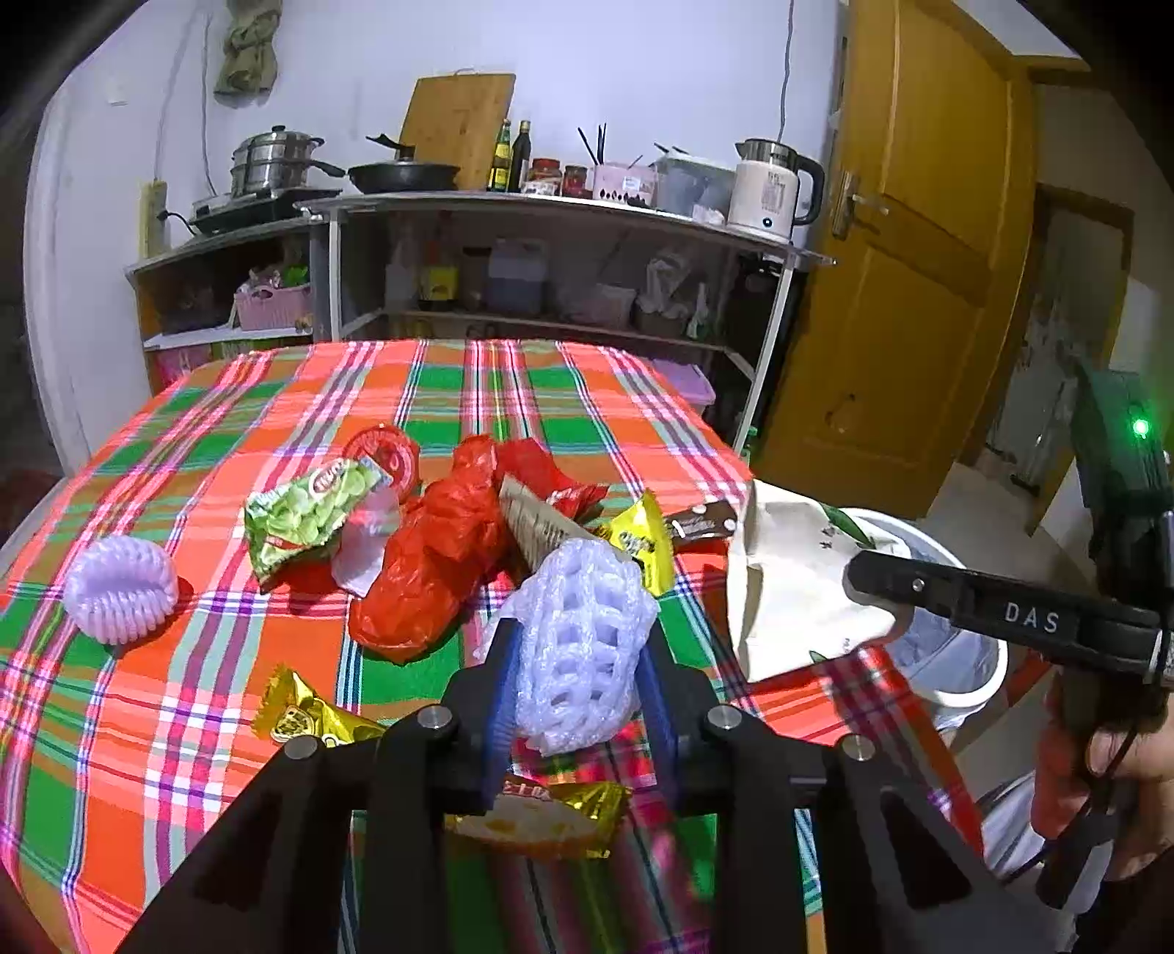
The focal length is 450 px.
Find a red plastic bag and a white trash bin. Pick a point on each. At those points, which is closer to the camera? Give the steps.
Red plastic bag: pixel (450, 538), depth ≈ 15.5 cm
White trash bin: pixel (952, 667), depth ≈ 31.6 cm
Compare the depths: 15.5 < 31.6
Answer: red plastic bag
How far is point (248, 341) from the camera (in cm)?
84.8
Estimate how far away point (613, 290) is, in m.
1.113
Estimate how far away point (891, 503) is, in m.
1.316
